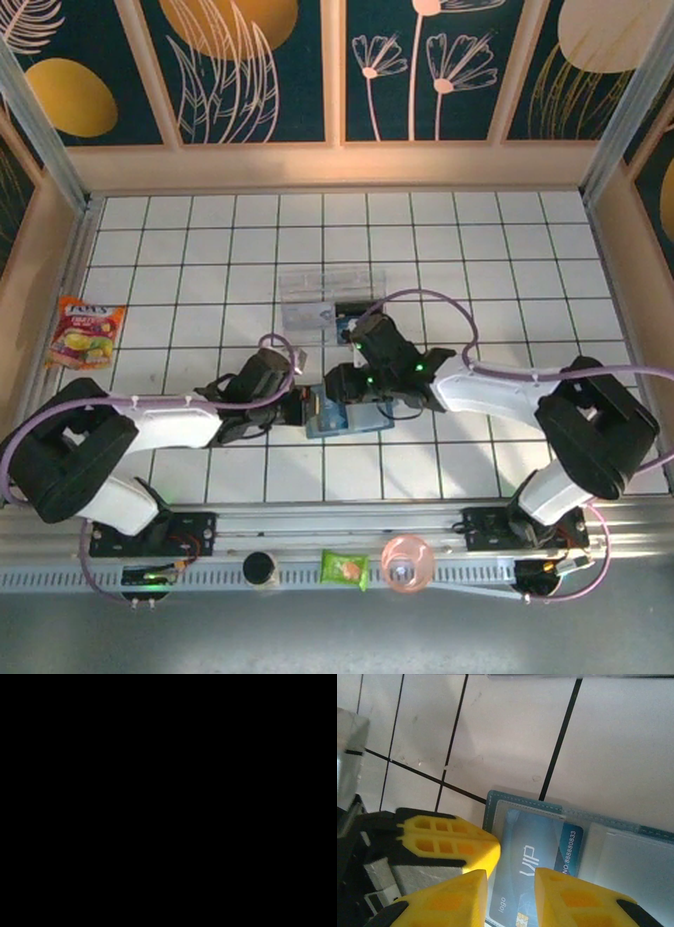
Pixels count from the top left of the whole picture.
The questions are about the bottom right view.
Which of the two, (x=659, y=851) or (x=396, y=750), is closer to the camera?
(x=659, y=851)

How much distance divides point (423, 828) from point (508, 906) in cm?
8.0

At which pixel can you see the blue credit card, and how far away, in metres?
[529,864], 0.139 metres

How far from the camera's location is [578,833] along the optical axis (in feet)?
0.403

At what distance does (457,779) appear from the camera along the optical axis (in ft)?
0.607

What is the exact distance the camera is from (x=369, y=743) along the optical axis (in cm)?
27.0

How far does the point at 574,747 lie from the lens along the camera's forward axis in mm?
130

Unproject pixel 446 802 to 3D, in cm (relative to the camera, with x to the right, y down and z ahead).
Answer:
(-5.4, 0.0, 19.3)

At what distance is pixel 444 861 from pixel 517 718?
0.110m

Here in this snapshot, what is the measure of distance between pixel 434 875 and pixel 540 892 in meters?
0.059

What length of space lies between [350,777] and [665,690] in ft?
0.554

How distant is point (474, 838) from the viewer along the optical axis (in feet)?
0.448

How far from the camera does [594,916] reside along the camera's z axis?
5.7 cm

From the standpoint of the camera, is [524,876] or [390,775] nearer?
[524,876]

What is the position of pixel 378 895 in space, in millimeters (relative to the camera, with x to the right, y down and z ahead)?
(-65, 47, 105)

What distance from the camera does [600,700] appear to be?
12.2cm

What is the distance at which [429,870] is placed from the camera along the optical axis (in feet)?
0.345

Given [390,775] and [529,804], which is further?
[390,775]
